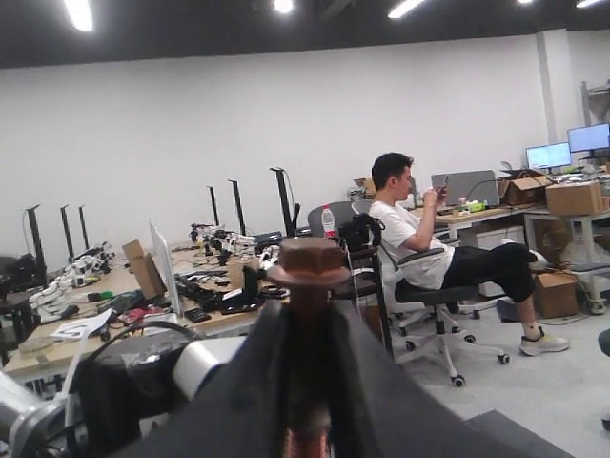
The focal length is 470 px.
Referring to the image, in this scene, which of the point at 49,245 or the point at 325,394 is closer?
the point at 325,394

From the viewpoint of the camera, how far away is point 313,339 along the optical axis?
10.8 centimetres

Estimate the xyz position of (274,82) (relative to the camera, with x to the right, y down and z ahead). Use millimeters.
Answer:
(-317, -1247, 4687)

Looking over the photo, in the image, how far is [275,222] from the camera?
15.420ft

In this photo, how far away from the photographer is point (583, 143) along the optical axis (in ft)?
18.23

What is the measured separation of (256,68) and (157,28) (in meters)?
0.97

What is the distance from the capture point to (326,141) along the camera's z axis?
4.84 metres

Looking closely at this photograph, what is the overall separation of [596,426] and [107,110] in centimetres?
419.5

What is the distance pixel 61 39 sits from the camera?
4.16 meters

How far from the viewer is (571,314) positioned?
3.17 meters

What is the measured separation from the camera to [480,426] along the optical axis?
0.85 meters

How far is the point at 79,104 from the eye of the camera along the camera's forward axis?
420.6 centimetres

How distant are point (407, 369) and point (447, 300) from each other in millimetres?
531

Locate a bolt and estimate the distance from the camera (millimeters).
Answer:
(308,272), 106 millimeters

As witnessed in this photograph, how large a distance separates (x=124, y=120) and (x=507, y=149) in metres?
4.13

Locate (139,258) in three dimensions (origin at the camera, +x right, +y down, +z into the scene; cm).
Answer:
(-78.4, 23.9, 221.8)

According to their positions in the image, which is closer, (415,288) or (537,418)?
(537,418)

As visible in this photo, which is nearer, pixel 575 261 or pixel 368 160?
pixel 575 261
